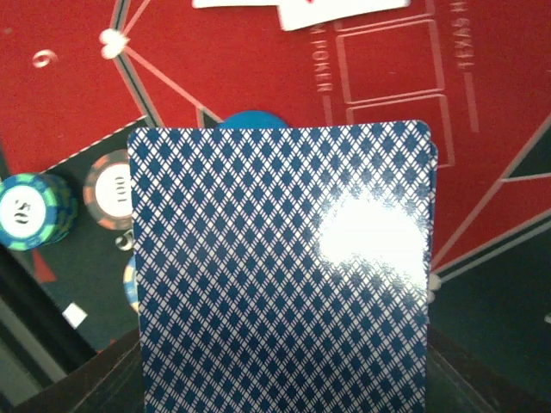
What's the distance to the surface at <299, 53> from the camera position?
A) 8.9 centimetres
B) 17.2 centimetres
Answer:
B
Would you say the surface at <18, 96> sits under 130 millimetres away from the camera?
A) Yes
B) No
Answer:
B
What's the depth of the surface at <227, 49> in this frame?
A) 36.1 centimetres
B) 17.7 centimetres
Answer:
B
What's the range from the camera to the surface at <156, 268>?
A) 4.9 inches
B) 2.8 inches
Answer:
B
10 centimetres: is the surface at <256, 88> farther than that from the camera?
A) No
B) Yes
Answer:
B
